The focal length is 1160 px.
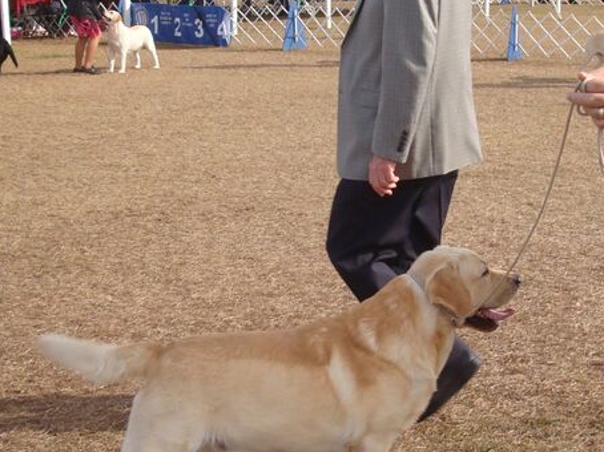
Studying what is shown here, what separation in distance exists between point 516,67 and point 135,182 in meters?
11.0

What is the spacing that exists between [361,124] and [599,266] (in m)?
3.32

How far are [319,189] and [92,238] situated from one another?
2.22 m

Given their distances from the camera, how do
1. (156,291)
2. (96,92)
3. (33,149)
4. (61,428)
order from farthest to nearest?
(96,92) → (33,149) → (156,291) → (61,428)

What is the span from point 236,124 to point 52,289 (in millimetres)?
6632

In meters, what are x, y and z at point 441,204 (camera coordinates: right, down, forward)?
(0.52, -0.08, 4.29)

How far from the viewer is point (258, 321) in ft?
20.0

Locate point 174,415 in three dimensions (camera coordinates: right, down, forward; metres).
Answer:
(-0.37, 0.56, 3.45)

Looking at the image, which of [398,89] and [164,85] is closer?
[398,89]

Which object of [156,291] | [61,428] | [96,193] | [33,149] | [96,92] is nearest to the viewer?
[61,428]

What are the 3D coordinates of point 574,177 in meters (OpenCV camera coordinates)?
(2.37, -0.43, 9.95)

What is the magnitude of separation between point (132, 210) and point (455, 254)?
5515 mm

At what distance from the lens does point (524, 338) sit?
5693 mm

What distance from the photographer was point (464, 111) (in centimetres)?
422

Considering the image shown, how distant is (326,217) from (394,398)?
16.5 ft

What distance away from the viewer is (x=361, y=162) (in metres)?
4.11

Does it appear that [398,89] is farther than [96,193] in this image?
No

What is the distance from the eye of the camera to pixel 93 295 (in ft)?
21.7

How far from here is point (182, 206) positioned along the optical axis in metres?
8.92

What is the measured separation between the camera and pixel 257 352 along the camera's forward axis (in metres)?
3.53

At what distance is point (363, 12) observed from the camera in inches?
161

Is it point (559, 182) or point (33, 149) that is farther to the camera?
point (33, 149)

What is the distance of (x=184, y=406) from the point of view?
3.45m
